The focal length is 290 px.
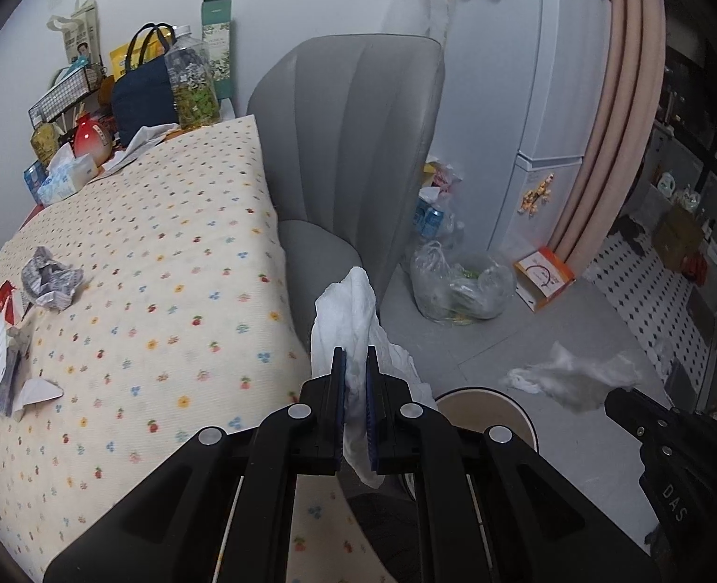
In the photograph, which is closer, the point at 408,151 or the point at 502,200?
the point at 408,151

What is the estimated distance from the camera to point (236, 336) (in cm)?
15.6

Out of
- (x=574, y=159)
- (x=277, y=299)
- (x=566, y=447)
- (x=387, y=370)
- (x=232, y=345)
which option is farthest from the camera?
(x=574, y=159)

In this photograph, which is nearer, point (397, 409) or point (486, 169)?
point (397, 409)

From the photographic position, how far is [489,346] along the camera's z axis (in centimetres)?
94.8

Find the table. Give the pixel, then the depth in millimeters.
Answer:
(164, 283), 182 millimeters

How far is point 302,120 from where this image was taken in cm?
54.7

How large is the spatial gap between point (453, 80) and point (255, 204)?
92.4cm

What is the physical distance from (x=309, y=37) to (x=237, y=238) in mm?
893

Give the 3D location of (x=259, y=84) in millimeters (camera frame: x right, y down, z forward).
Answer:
(-227, -478, 514)

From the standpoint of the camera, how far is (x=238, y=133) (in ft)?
1.285

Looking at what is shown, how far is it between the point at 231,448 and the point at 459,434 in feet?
0.211

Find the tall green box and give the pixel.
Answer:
(217, 39)

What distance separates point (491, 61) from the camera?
0.588 metres

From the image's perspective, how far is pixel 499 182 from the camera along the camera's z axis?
2.696 feet

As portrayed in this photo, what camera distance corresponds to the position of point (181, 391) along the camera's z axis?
0.432 feet

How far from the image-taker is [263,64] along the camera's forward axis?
0.668 meters

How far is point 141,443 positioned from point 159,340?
68mm

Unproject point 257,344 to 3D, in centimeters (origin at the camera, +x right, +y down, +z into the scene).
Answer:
(-5.7, 3.0, 15.4)
